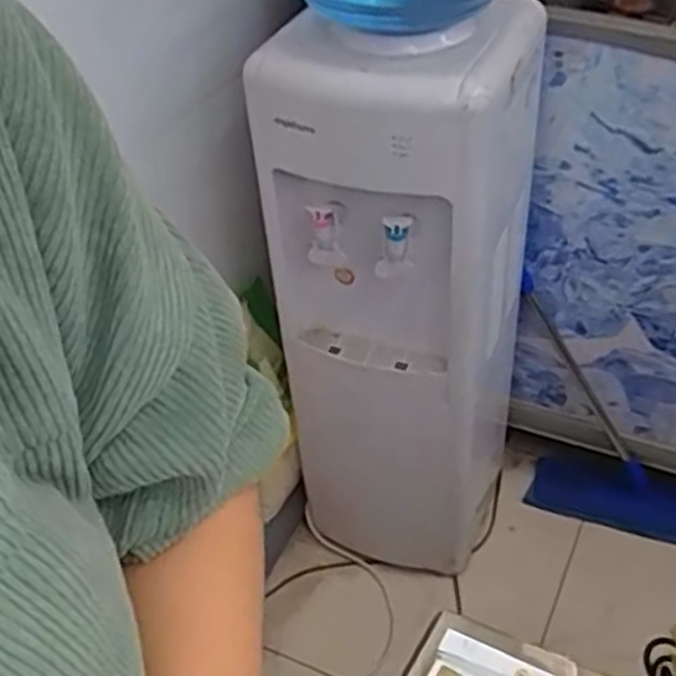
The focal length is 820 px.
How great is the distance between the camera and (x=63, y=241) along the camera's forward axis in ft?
0.820

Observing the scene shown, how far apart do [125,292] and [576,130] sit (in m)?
1.086

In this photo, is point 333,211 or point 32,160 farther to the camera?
point 333,211

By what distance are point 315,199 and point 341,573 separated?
0.762 metres

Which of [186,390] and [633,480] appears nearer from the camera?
[186,390]

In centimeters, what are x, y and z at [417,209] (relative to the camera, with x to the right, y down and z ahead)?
(9.8, -15.8, 101.0)

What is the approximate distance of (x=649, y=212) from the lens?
3.967ft

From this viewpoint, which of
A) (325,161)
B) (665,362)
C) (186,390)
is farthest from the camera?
(665,362)

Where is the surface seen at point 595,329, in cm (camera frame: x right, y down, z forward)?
(44.3, -1.5, 139.4)

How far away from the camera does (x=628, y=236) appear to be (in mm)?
1245

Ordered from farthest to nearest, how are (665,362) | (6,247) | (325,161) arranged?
(665,362)
(325,161)
(6,247)

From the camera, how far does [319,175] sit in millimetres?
1031

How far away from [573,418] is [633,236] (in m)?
0.424

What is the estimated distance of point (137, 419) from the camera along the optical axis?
29.0cm

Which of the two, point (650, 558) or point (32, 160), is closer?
point (32, 160)

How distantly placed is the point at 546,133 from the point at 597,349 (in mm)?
396

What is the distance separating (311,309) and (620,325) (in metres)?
0.526

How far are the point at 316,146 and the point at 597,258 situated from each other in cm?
53.6

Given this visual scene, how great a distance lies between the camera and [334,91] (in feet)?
3.183

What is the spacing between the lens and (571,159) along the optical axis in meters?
1.246

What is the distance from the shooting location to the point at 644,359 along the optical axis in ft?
4.484

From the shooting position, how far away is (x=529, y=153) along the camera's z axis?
1273mm

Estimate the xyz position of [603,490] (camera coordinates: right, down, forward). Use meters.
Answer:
(0.507, 0.291, 1.541)
